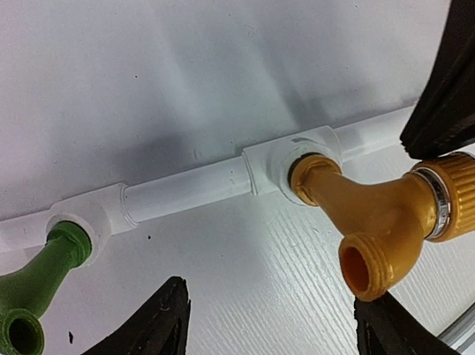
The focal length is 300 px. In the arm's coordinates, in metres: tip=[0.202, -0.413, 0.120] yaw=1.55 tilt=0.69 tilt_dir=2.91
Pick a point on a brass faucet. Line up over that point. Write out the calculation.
Brass faucet: pixel (442, 200)
Where the gripper would land: (248, 246)
Offset right in the image ≈ 0.062 m
Offset up in the image ≈ 0.028 m
Image right, in the arm's axes = (cos(yaw), sin(yaw)) = (cos(1.55), sin(1.55)) = (0.021, 1.000)
Image up, in the arm's axes = (-sin(yaw), cos(yaw)) = (-1.000, 0.021)
Move = offset right · image right + offset up · image up = 0.062 · (0.021, 1.000) + 0.028 · (-1.000, 0.021) = (-0.027, 0.063) m
Target = tip + move = (0.202, -0.413) + (-0.027, 0.063) = (0.175, -0.350) m
Distance to move = √((-0.027)² + 0.063²) = 0.069 m
Lined up to begin with (within 0.02 m)? 0.069 ≥ 0.02, so no
